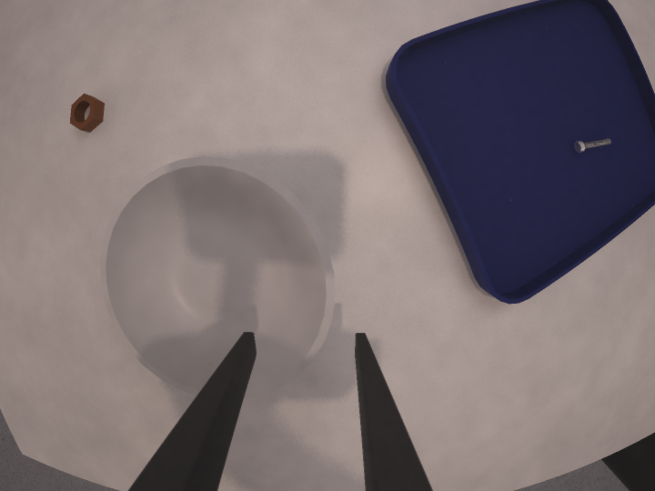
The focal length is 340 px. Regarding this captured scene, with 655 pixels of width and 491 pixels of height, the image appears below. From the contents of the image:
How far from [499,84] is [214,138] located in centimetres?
12.8

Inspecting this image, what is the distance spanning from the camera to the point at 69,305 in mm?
147

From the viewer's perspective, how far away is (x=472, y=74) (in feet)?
0.415

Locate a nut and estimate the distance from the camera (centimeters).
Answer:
[81, 111], 12.9 centimeters

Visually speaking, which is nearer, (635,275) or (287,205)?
(287,205)

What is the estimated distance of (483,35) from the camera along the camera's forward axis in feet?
0.404

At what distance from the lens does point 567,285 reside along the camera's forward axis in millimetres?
144

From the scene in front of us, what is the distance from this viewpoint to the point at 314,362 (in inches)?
5.90

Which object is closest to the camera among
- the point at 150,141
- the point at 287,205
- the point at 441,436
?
the point at 287,205

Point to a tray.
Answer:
(525, 132)

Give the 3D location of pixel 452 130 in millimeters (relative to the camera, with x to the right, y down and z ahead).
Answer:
(52, -48, 131)

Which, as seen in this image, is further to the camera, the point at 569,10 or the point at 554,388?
the point at 554,388

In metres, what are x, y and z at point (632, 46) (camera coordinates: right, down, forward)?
(0.169, -0.110, 0.111)

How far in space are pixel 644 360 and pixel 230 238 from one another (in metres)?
0.271

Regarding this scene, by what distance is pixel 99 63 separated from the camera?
5.03 inches

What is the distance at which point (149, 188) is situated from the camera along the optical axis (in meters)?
0.112

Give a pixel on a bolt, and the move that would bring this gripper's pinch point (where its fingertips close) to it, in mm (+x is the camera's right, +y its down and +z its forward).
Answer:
(582, 145), offset (128, -80, 15)

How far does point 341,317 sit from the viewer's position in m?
0.146

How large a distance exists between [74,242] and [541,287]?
0.746 ft

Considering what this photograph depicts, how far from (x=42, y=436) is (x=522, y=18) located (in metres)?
0.406
